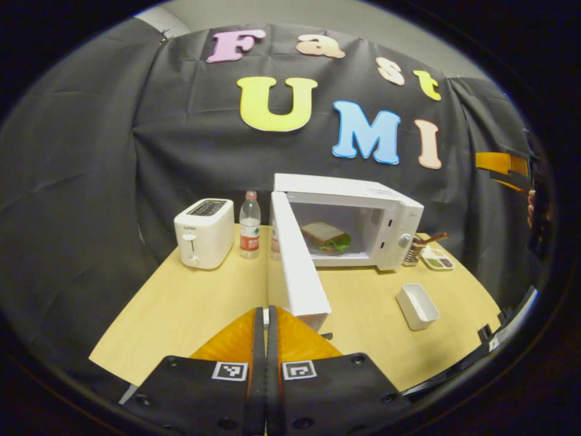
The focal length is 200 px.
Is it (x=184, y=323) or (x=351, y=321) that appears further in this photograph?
(x=351, y=321)

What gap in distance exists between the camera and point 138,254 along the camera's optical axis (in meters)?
0.69

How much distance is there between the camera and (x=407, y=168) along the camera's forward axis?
2.816 ft

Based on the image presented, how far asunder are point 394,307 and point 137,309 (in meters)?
0.67

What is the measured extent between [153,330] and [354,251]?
2.140 feet

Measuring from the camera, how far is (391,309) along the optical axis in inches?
16.77

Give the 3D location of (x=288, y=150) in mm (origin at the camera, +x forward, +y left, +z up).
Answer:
(777, 3, 325)

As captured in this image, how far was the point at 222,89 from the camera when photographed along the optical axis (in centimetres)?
62.6

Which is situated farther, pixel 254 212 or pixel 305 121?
pixel 305 121

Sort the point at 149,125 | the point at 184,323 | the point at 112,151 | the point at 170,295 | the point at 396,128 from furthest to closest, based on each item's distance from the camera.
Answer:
the point at 396,128
the point at 149,125
the point at 112,151
the point at 170,295
the point at 184,323

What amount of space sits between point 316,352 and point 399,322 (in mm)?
466

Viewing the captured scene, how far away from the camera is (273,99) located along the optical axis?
69.3 cm

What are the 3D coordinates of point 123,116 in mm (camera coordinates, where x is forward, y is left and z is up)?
(464, 673, 502)

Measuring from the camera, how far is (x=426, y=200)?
0.89 m

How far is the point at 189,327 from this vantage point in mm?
308

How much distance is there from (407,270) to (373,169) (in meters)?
0.55

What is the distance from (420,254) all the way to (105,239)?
1.24 metres

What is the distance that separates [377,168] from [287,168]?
0.46 meters

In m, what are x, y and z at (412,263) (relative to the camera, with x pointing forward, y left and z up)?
(0.633, -0.487, -0.193)

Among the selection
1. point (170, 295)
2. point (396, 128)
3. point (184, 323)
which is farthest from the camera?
point (396, 128)

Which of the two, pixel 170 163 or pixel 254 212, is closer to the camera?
pixel 254 212

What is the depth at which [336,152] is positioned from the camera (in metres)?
0.82

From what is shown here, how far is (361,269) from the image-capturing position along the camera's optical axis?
2.011 ft
